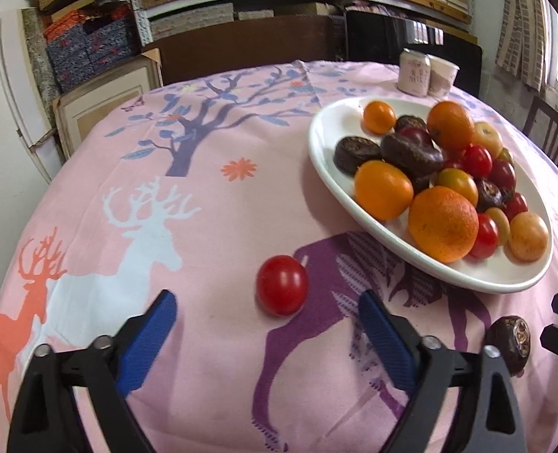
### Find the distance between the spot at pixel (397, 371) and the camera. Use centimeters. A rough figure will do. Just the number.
7

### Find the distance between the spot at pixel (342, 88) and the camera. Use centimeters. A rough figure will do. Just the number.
37

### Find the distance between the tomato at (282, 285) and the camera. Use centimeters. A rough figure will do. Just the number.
12

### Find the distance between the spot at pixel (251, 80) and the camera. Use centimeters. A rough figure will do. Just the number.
42

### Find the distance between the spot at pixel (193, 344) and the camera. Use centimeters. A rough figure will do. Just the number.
11

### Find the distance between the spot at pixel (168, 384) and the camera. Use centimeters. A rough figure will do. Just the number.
10

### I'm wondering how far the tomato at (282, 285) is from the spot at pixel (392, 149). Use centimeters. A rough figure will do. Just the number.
11

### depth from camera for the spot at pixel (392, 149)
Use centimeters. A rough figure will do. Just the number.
13

